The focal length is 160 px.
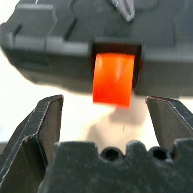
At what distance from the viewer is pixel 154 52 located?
10.5 centimetres

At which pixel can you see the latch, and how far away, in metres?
(113, 80), 0.104 metres

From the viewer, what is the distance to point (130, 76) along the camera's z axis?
10.3 cm

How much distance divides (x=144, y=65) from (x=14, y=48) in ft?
0.344

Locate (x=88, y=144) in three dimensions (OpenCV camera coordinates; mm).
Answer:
(-3, 17, 55)

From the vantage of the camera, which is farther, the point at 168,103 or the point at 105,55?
the point at 105,55

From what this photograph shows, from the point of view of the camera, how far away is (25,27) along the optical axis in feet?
0.442

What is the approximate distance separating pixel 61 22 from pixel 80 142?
110 mm

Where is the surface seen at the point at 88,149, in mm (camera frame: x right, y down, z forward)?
(-3, 18, 54)

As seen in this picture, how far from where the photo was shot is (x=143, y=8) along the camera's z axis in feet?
0.431

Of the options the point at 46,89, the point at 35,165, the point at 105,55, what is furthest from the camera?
the point at 46,89

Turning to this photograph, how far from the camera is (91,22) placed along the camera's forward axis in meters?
0.129

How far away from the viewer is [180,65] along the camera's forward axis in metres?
0.106

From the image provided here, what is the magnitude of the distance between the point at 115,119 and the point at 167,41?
0.078 m

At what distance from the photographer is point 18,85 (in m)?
0.189

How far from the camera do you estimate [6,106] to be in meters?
0.174

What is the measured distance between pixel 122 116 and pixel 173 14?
9.4 cm

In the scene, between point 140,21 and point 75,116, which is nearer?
point 140,21
